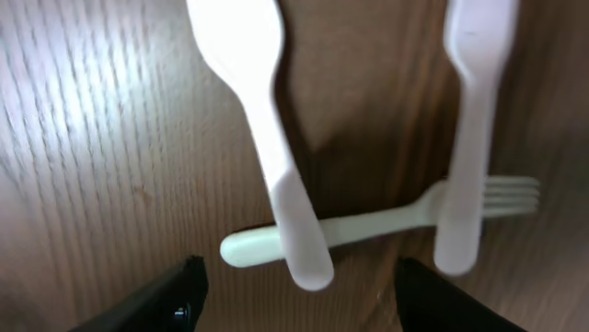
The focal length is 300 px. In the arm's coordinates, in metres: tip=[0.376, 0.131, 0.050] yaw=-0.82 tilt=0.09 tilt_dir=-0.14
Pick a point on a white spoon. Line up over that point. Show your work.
White spoon: at (237, 30)
Going straight down, the gripper lands at: (287, 197)
Offset right in the image ≈ -0.018 m
Offset up in the image ≈ 0.072 m
Image right, in the arm's axes = (cos(yaw), sin(yaw)) = (cos(-0.82), sin(-0.82)) = (0.682, -0.731)
Image up, in the arm's axes = (-sin(yaw), cos(yaw)) = (0.731, 0.682)
Move = offset right × image right + offset up × image up = -0.018 × (0.682, -0.731) + 0.072 × (0.731, 0.682) = (0.040, 0.062) m
New position = tip + move = (0.376, 0.131) + (0.040, 0.062) = (0.416, 0.193) m
Length of the move = √(0.040² + 0.062²) = 0.074 m
Lined up already (within 0.02 m)? 0.074 ≥ 0.02, so no
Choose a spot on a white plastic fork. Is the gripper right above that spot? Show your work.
White plastic fork: at (250, 247)
Going straight down, the gripper lands at: (287, 197)
Offset right in the image ≈ -0.019 m
Offset up in the image ≈ -0.033 m
Image right, in the arm's axes = (cos(yaw), sin(yaw)) = (cos(-0.82), sin(-0.82)) = (0.682, -0.731)
Image up, in the arm's axes = (-sin(yaw), cos(yaw)) = (0.731, 0.682)
Move = offset right × image right + offset up × image up = -0.019 × (0.682, -0.731) + (-0.033) × (0.731, 0.682) = (-0.037, -0.009) m
New position = tip + move = (0.376, 0.131) + (-0.037, -0.009) = (0.339, 0.122) m
Length of the move = √((-0.037)² + (-0.009)²) = 0.038 m
Lined up (within 0.02 m)? 0.038 ≥ 0.02, so no
